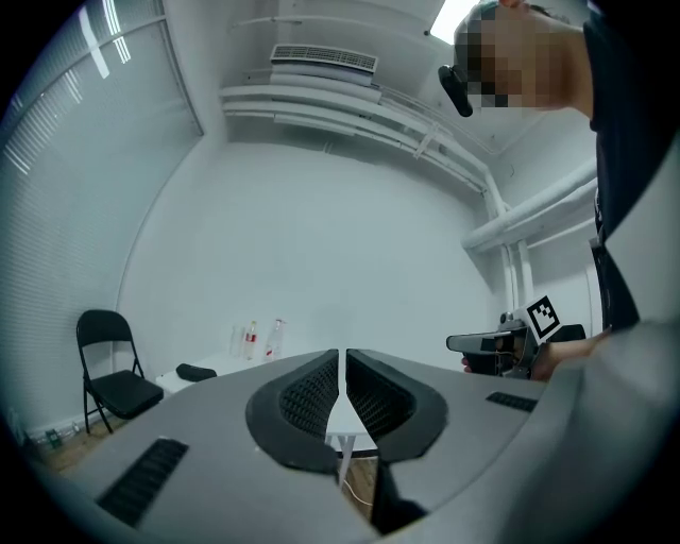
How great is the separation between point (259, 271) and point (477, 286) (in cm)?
214.4

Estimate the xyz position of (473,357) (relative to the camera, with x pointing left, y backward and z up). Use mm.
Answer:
(-210, -194, -137)

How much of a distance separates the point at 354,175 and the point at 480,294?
1.888 meters

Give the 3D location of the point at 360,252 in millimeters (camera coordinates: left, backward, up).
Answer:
(-157, -1259, 153)

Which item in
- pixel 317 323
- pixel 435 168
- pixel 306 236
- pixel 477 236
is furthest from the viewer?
pixel 435 168

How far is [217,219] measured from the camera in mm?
1086

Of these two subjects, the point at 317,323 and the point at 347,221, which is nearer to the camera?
the point at 317,323

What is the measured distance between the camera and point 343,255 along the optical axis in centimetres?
122.1

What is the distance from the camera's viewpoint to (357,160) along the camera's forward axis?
1557mm

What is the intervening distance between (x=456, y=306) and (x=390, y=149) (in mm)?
2044

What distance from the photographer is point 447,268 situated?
1422mm

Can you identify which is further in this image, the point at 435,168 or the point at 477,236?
the point at 435,168

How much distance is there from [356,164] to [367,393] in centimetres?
191.6

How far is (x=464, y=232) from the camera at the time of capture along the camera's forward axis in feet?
5.369

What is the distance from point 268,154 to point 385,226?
1.407 meters

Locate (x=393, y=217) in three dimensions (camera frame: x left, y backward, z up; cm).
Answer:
(-49.8, -143.2, 51.4)

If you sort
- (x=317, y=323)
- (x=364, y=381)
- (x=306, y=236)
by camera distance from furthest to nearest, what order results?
(x=306, y=236)
(x=317, y=323)
(x=364, y=381)

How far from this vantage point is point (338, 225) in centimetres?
128.2

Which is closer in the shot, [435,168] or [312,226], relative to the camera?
[312,226]

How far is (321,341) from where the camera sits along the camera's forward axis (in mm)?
1022

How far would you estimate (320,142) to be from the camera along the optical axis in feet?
5.047

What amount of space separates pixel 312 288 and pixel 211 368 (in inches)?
30.06

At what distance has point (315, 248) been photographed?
1.189 meters
